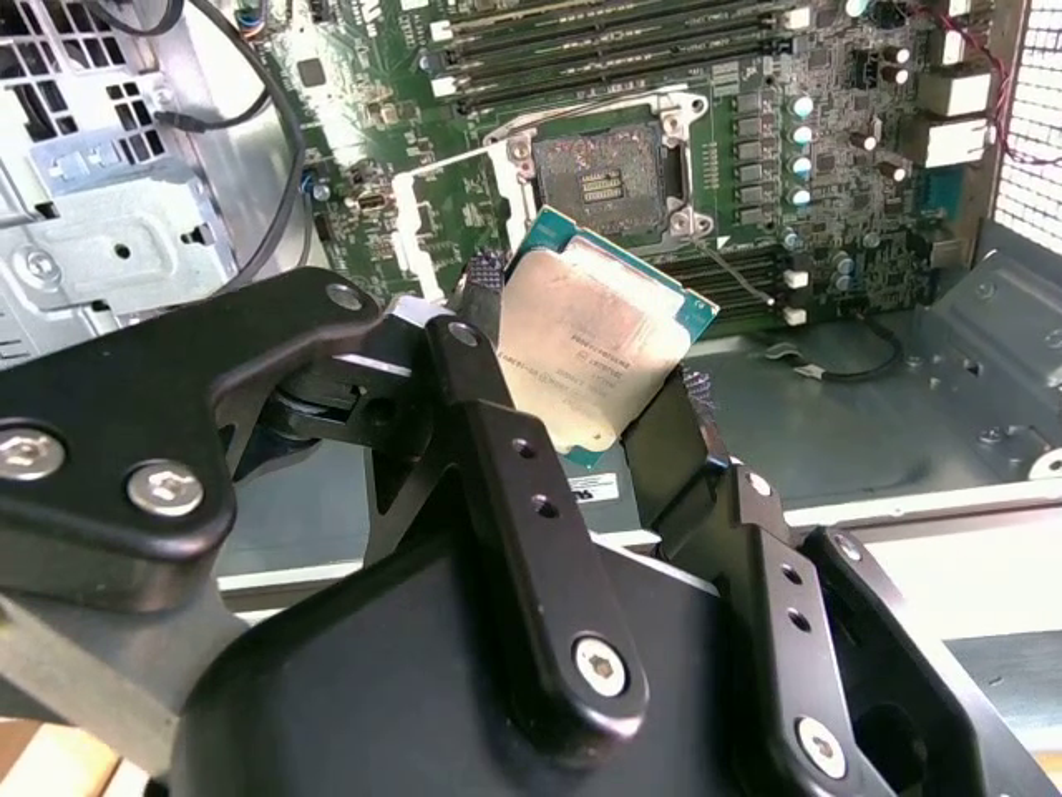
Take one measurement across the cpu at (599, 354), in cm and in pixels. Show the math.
Real size ≈ 4.1 cm
Endpoints: (501, 295), (657, 389)
Size in the image = √((657 − 501)² + (389 − 295)²) = 182 px
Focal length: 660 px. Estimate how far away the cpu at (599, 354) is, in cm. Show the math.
Depth = focal length × real size / size in the image = 660 × 4.1 / 182 = 14.9 cm
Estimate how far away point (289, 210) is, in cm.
28.5
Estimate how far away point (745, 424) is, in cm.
29.5
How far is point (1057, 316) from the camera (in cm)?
23.4
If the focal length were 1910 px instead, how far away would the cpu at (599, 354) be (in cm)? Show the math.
Depth = focal length × real size / size in the image = 1910 × 4.1 / 182 = 43.0 cm
